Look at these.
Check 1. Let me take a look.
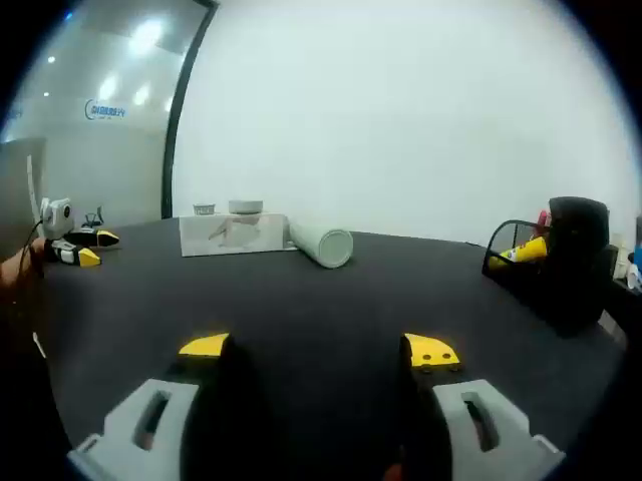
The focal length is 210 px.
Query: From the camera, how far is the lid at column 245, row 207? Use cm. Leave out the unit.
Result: 32.2
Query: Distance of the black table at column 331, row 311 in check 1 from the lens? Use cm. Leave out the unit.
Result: 17.8
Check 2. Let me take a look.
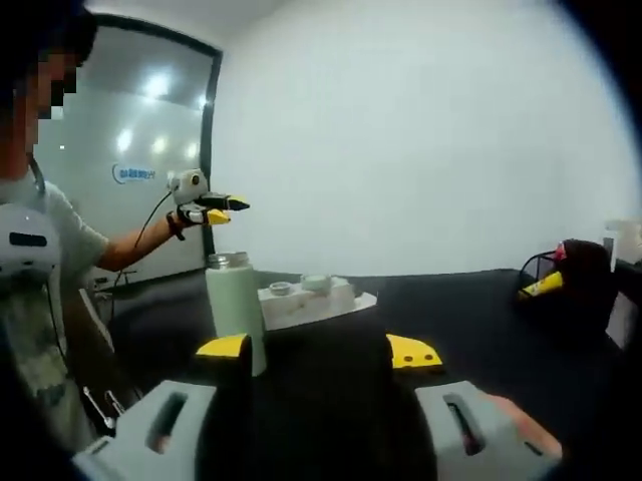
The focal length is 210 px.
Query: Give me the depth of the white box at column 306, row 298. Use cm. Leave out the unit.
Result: 38.6
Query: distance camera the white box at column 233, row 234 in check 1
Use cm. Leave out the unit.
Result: 32.4
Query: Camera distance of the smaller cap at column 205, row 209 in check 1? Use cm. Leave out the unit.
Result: 29.9
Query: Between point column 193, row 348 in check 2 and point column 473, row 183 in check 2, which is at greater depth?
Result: point column 473, row 183 in check 2
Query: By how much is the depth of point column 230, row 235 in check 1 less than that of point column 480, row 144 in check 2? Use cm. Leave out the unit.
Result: 16.5
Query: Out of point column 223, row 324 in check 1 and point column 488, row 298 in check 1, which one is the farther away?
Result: point column 488, row 298 in check 1
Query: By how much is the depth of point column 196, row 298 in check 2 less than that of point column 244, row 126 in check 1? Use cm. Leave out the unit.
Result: 11.5
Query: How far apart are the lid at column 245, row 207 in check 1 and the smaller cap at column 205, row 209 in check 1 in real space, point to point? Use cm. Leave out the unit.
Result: 6.7
